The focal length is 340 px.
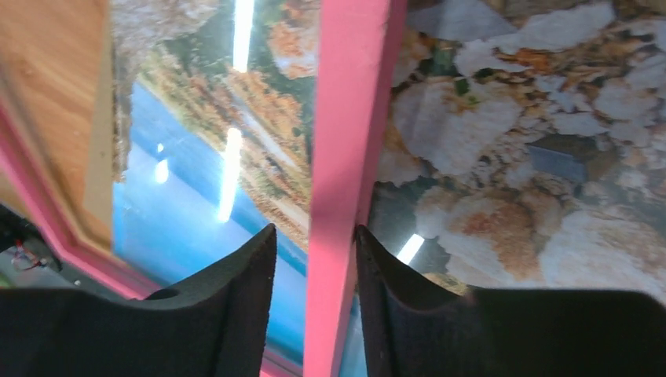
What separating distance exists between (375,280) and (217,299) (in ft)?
0.13

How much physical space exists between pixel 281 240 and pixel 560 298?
190 mm

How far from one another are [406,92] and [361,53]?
0.03 metres

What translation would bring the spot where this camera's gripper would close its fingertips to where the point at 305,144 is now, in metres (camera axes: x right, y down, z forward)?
(-0.006, -0.040, 0.015)

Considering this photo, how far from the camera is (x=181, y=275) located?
312mm

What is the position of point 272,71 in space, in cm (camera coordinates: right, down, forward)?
(-2.5, -5.1, 15.0)

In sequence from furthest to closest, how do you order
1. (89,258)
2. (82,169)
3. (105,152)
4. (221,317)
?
(89,258) → (82,169) → (105,152) → (221,317)

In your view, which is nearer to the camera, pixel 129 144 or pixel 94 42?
pixel 94 42

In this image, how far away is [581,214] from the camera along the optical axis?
0.13m

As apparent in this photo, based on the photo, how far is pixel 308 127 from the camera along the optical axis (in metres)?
0.16

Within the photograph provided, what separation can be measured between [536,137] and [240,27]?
0.12m

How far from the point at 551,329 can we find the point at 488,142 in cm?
10.7

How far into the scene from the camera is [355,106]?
0.11 m

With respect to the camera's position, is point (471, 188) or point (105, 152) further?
point (105, 152)

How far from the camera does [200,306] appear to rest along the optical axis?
0.06m

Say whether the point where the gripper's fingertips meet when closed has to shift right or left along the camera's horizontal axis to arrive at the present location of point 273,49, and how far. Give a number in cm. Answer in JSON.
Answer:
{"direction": "left", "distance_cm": 1.8}

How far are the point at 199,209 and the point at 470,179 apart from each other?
7.06 inches

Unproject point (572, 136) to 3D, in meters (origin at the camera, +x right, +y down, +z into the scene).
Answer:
(0.082, -0.017, 0.113)

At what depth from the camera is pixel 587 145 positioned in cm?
11.3

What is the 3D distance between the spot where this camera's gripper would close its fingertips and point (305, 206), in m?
0.04

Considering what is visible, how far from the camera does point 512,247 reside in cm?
14.7

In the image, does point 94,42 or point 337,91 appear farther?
point 94,42

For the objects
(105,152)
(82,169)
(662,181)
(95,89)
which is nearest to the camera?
(662,181)

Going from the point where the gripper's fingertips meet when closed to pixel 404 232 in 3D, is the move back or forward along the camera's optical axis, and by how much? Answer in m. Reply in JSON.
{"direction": "forward", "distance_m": 0.019}

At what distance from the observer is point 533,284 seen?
152mm

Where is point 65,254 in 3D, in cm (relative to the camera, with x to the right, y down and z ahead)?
(-30.2, 7.7, 38.2)

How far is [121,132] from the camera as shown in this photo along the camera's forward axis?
22.9cm
